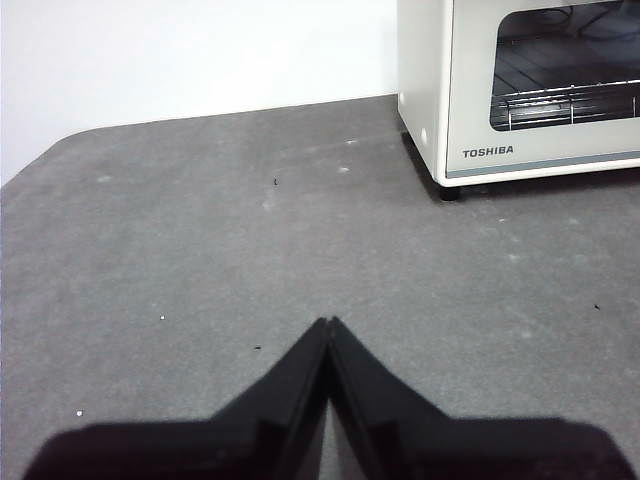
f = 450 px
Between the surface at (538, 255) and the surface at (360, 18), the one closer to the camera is the surface at (538, 255).
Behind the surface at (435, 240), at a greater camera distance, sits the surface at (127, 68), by 28.9 centimetres.
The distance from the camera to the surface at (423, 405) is 8.3 centimetres.
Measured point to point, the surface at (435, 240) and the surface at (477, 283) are 6.0 centimetres apart.
